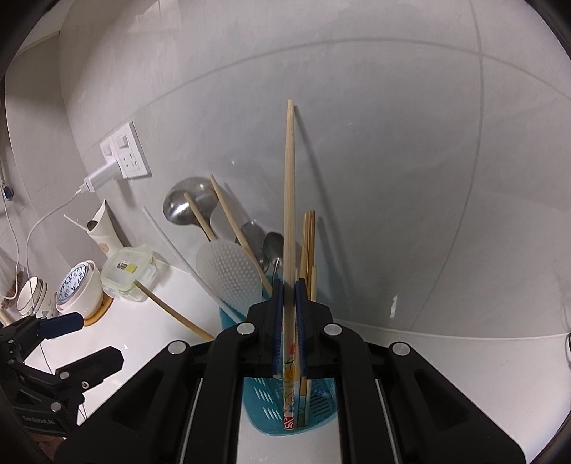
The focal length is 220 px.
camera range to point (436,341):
25 centimeters
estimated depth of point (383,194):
17 centimeters
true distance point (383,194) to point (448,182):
6 centimeters
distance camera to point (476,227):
14 centimeters
